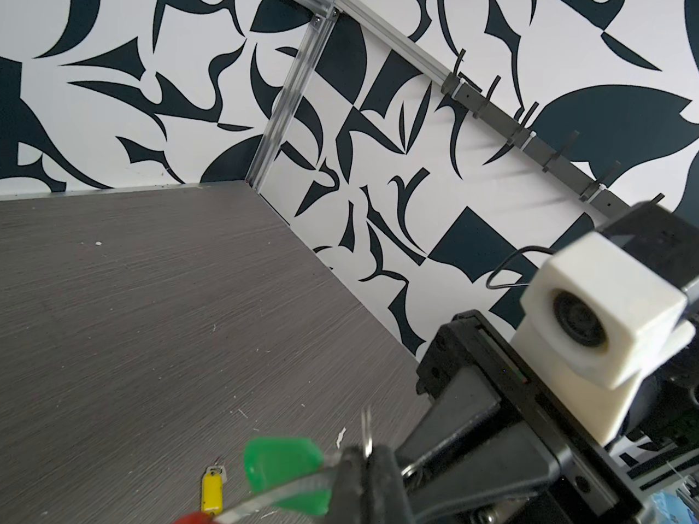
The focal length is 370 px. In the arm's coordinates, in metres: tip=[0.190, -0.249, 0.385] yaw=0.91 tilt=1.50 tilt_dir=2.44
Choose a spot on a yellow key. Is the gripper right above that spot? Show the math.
Yellow key: pixel (211, 494)
Going straight down, the gripper lands: below the picture
Offset right in the picture ~ 0.018 m
Offset up in the picture ~ 0.166 m
Picture right, in the arm's axes = (cos(yaw), sin(yaw)) = (cos(0.91), sin(0.91)) = (0.614, 0.790)
Picture up, in the arm's axes = (-sin(yaw), cos(yaw)) = (-0.790, 0.614)
Move = offset right * picture right + offset up * picture up = 0.018 * (0.614, 0.790) + 0.166 * (-0.790, 0.614) = (-0.120, 0.116) m
Target = tip + move = (0.190, -0.249) + (-0.120, 0.116) = (0.070, -0.133) m
Length of the move = sqrt((-0.120)**2 + 0.116**2) = 0.167 m
Lined up (within 0.02 m)? 0.167 >= 0.02, so no
